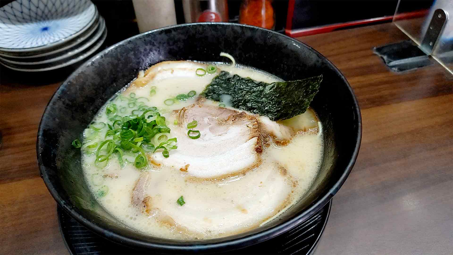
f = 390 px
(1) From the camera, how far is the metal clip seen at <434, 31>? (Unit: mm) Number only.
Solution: 363
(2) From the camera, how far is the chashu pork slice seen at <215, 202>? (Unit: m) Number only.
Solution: 0.243
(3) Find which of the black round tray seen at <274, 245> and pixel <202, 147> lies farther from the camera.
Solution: pixel <202, 147>
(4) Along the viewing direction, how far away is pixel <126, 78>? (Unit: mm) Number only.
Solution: 329
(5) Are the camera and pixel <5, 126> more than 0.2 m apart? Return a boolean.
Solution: True
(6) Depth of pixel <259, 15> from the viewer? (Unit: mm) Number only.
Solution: 394
